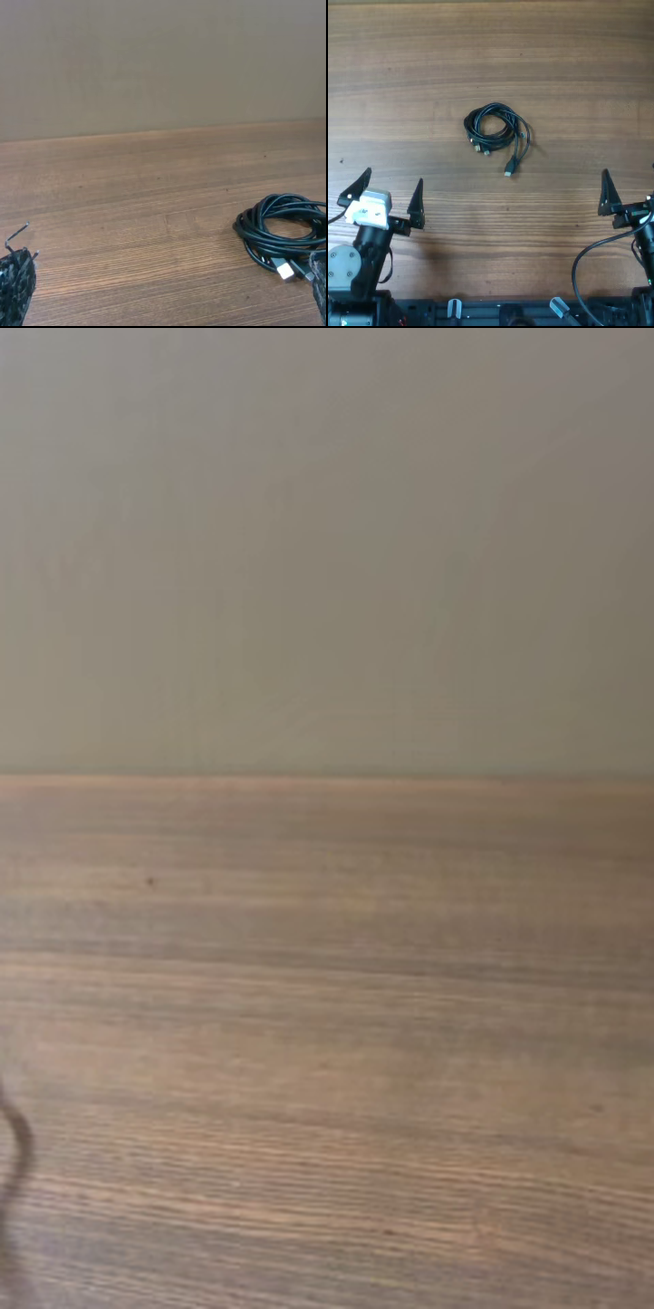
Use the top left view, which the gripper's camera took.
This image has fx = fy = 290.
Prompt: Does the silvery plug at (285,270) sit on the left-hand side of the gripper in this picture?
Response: no

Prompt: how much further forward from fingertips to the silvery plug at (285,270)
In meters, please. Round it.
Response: approximately 0.15 m

